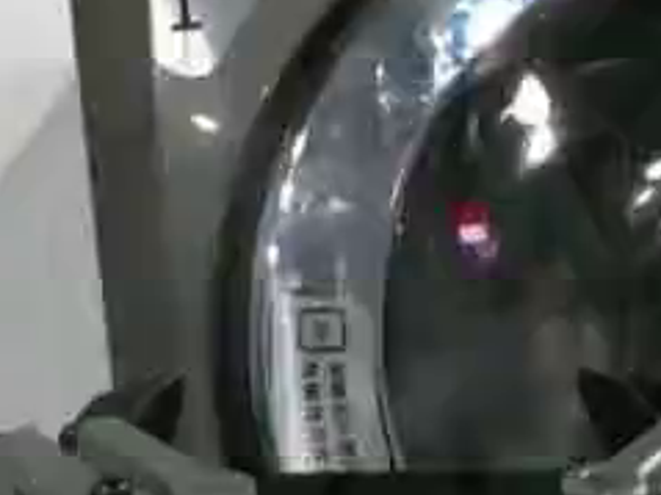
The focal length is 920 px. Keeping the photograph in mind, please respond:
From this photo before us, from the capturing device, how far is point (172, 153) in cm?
52.3

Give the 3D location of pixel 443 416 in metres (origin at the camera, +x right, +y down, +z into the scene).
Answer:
(0.069, 0.102, 0.565)

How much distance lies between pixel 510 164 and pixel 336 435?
0.200m

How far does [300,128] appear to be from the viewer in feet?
1.750

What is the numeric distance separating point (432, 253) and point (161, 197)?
0.168 m

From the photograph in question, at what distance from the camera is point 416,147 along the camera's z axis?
538 mm

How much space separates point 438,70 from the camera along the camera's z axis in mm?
539

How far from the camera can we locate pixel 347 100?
0.541 meters

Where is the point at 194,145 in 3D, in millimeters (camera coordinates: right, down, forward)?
(-78, -59, 525)

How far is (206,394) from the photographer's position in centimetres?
53.2

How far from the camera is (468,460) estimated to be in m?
0.565

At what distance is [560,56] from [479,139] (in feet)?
0.248

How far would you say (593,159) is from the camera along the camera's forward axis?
58.2cm

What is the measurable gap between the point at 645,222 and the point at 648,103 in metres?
0.077

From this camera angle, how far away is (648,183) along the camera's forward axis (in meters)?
0.586

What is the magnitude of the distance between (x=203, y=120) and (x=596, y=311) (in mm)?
273

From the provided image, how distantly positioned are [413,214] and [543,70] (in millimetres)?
127

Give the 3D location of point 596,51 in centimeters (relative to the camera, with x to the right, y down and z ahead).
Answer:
(17.1, -12.6, 57.6)
